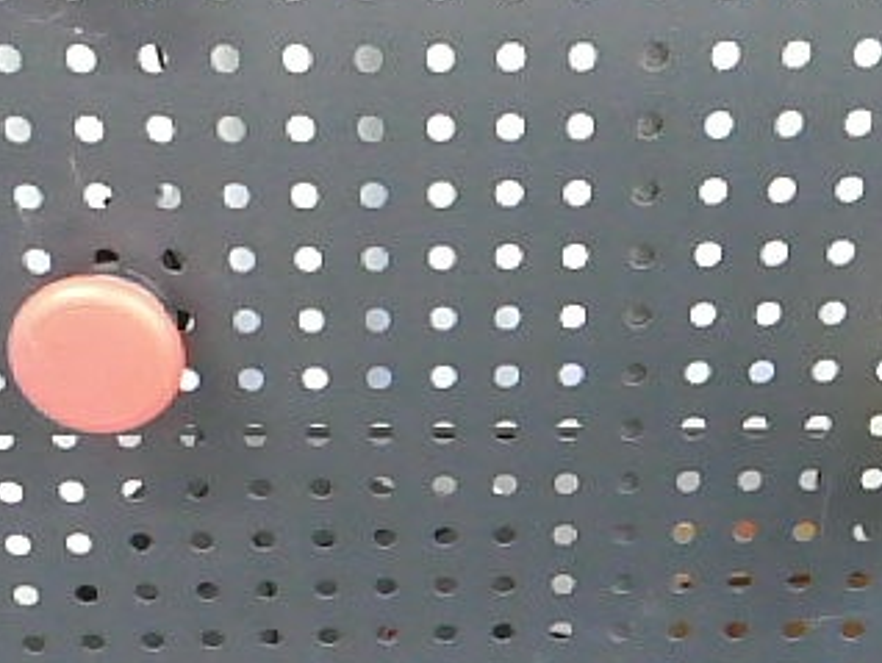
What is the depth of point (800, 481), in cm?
35.3
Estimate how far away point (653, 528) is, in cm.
36.1
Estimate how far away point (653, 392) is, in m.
0.342
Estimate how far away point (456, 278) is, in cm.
32.7
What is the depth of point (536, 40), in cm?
30.2
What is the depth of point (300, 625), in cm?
37.2
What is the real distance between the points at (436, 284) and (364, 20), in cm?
6.4
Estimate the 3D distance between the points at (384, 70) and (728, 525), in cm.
14.8
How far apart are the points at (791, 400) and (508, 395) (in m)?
0.071
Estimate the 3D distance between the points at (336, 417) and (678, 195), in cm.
10.0
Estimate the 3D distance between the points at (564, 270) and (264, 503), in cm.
9.9
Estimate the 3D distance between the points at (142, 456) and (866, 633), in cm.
20.1
